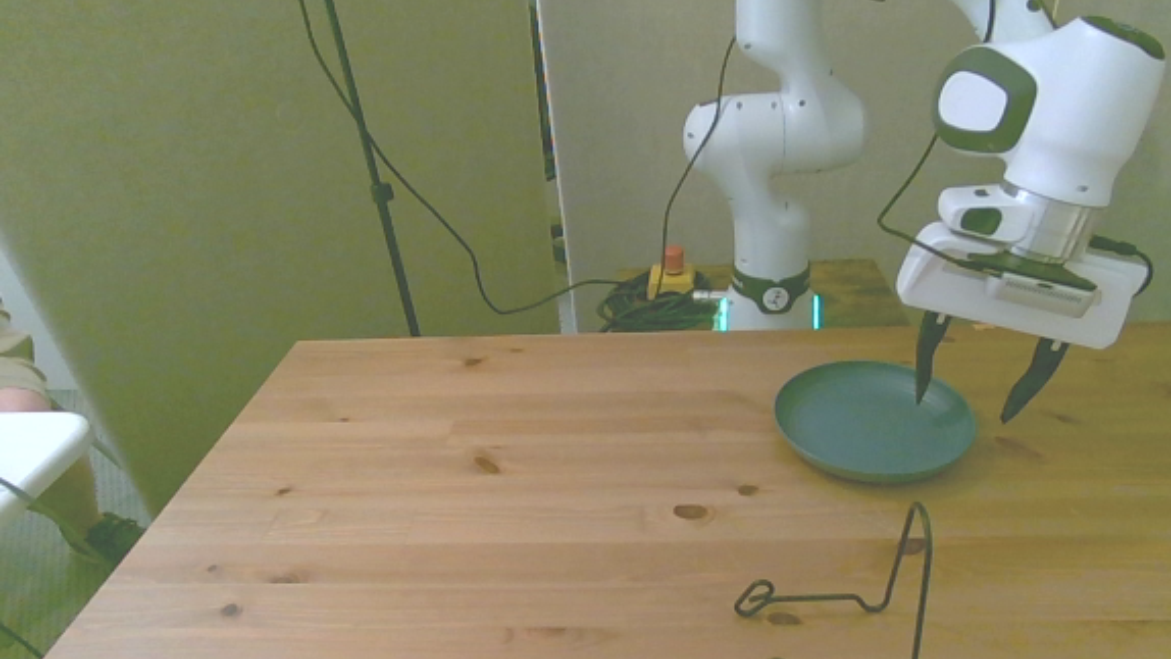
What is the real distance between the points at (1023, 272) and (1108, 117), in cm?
14.1
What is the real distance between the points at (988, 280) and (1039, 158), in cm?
11.0
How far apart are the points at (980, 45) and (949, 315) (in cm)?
23.1
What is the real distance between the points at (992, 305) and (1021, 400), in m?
0.108
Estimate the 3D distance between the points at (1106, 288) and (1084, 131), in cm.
14.8
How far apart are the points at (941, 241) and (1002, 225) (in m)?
0.050
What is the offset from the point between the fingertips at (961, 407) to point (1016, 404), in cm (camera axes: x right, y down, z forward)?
4.4, -0.2, -2.3
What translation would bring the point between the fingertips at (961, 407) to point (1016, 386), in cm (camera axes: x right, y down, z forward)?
4.4, -2.0, -2.3
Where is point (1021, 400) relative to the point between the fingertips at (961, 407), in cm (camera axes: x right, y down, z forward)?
4.6, -0.6, -2.6
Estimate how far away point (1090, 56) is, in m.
0.601
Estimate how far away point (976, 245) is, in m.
0.683
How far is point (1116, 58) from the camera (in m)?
0.591
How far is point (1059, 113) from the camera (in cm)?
62.2
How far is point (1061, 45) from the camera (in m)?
0.622
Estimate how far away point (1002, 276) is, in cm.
70.3
